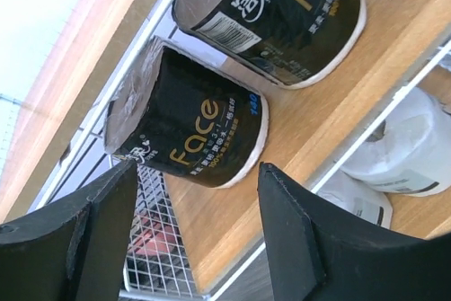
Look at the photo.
**If I nudge the white paper-wrapped paper towel roll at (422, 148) horizontally to increase its separation from the gripper, does it move right or left?**
Right.

**Going by the picture, should the white paper-wrapped paper towel roll be shifted right or left to make it more off-centre?**
Right.

